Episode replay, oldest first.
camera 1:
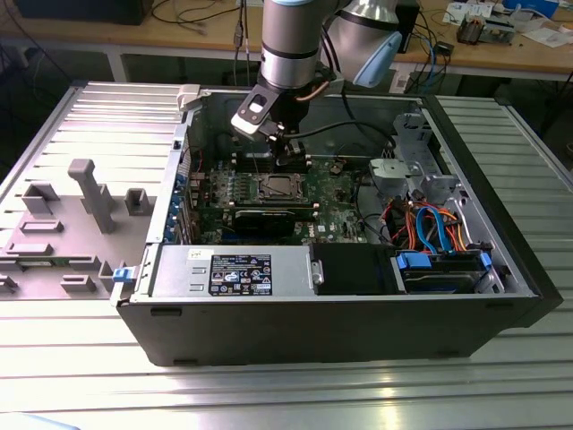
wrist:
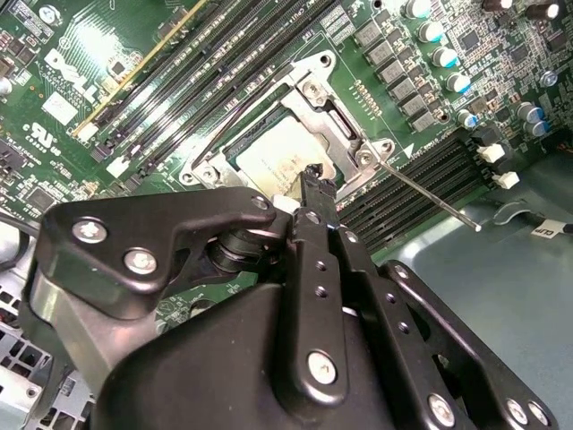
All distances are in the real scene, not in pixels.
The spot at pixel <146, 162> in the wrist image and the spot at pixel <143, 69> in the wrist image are 47 mm apart.
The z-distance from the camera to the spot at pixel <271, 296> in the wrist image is 86 mm.
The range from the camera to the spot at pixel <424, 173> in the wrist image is 197 mm.
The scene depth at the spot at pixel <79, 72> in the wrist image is 166 mm.
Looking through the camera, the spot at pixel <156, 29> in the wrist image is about 158 mm away.
